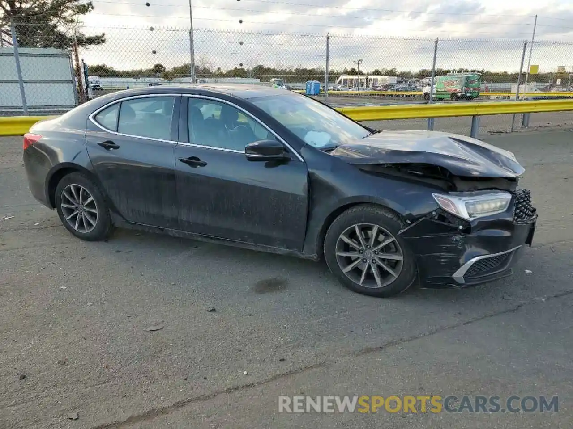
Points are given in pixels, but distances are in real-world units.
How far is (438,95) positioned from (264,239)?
15.1 meters

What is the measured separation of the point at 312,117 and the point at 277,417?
2.85 m

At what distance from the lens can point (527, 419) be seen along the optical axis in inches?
95.3

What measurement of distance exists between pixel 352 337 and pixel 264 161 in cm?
158

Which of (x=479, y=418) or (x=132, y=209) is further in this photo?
(x=132, y=209)

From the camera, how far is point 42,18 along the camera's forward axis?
16125 millimetres

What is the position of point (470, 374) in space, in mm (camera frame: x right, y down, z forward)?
(1106, 964, 2783)

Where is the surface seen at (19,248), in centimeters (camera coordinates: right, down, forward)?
(-277, 35, 478)

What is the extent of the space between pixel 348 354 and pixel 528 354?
3.78ft

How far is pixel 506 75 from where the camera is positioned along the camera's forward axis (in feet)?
47.6

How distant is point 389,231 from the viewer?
349 cm

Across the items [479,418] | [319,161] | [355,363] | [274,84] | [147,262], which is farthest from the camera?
[274,84]

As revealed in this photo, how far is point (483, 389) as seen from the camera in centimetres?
265

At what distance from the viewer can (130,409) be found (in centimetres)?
250

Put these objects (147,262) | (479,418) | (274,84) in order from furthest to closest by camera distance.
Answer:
(274,84) → (147,262) → (479,418)

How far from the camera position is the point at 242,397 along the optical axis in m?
2.59

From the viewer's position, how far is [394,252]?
355 cm

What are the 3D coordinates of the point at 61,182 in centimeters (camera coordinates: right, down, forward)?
(-238, -33, 489)

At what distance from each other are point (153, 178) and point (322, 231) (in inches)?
66.7

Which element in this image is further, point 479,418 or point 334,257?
point 334,257

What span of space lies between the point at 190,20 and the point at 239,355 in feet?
30.1

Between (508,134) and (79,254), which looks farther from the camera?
(508,134)

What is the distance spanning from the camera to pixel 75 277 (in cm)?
411
